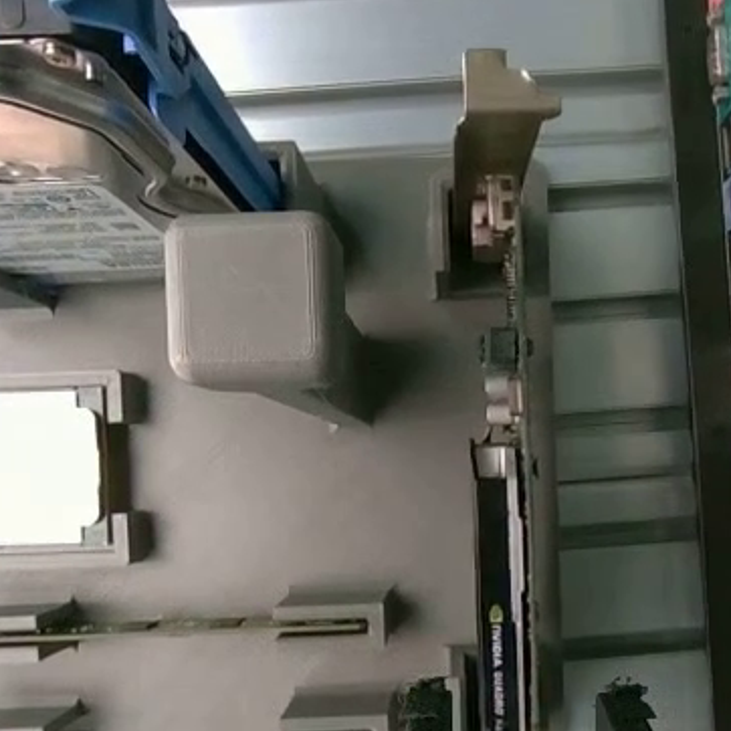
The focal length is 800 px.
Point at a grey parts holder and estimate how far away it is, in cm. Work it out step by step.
Position in the image: (261, 326)
Endpoints: (167, 325), (345, 317)
Size in pixels = sqrt((345 - 167)^2 + (325 - 317)^2) = 178 px
True size: about 3.0 cm
Depth = focal length * true size / size in pixels = 800 * 3.0 / 178 = 13.5 cm
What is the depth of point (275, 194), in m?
0.226
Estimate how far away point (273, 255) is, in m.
0.133
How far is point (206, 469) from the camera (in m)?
0.272
